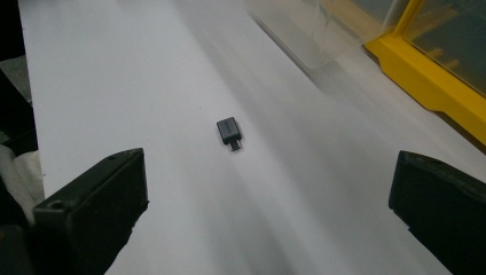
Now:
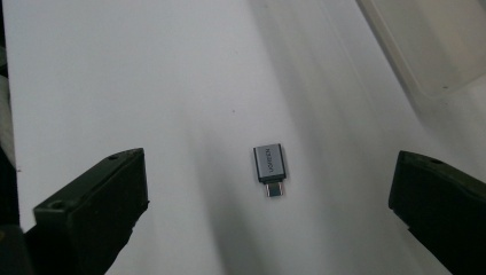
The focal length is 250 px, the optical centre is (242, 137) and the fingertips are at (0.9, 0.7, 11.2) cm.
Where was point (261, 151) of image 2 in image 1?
[221, 123]
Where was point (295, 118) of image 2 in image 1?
[241, 102]
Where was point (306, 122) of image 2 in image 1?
[249, 103]
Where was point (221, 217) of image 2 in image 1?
[202, 183]
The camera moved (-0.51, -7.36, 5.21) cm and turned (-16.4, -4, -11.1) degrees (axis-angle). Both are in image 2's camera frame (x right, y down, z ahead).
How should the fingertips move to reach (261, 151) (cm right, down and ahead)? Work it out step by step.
In image 1: (221, 123)
Lens distortion: small
Without the rotation = (221, 123) rotated by (16.4, 4, 11.1) degrees = (248, 46)
Disparity in y = 46 - 151 = -105 px
Pixels from centre = 46 - 137 = -91 px
Depth = (focal length * move down - pixels from centre * move ahead) / disparity = (250 * (-7.36) - (-91) * 5.21) / (-105) = (-1840 - (-474.11)) / (-105) = -1365.89 / (-105) = 13.0 cm
Right of the camera = (x - centre x) * depth / focal length = (261 - 242) * 13.0 / 250 = 1.0 cm
Down from the camera = (y - centre y) * depth / focal length = (151 - 137) * 13.0 / 250 = 0.7 cm
Offset = (right, down, depth) - fingertips = (1.0, 0.7, 13.0) - (0.9, 0.7, 11.2) = (0.1, 0.0, 1.8) cm
Between the fingers? no
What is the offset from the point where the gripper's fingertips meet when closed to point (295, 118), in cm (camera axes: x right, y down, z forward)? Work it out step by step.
In image 1: (241, 102)
Lens distortion: small
Without the rotation = (241, 102) rotated by (16.4, 4, 11.1) degrees = (274, 26)
Disparity in y = 26 - 118 = -92 px
Pixels from centre = 26 - 137 = -111 px
Depth = (focal length * move down - pixels from centre * move ahead) / disparity = (250 * (-7.36) - (-111) * 5.21) / (-92) = (-1840 - (-578.31)) / (-92) = -1261.69 / (-92) = 13.7 cm
Right of the camera = (x - centre x) * depth / focal length = (295 - 242) * 13.7 / 250 = 2.9 cm
Down from the camera = (y - centre y) * depth / focal length = (118 - 137) * 13.7 / 250 = -1.0 cm
Offset = (right, down, depth) - fingertips = (2.9, -1.0, 13.7) - (0.9, 0.7, 11.2) = (2.0, -1.7, 2.5) cm
Between the fingers? no
